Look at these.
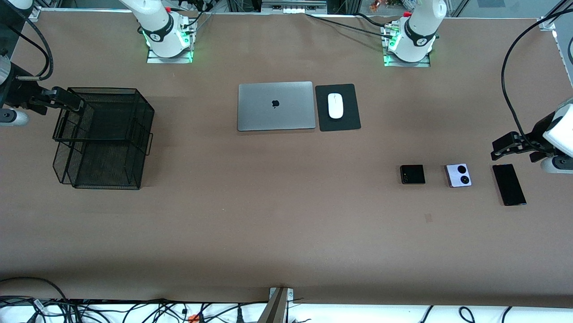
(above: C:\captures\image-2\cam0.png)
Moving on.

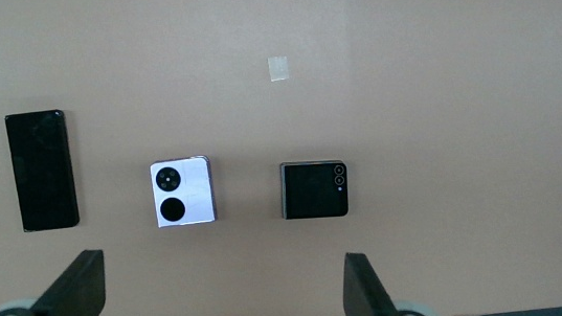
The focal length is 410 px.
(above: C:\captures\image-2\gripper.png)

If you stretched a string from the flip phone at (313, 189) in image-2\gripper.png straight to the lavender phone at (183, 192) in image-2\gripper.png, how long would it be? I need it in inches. Approx. 6.5in
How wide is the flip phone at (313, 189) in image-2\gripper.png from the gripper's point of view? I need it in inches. Approx. 3.3in
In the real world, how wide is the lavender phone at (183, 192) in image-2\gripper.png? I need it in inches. Approx. 3.0in
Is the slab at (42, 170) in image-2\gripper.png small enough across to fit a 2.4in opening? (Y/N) N
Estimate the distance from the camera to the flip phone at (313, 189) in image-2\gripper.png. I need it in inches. Approx. 20.3in
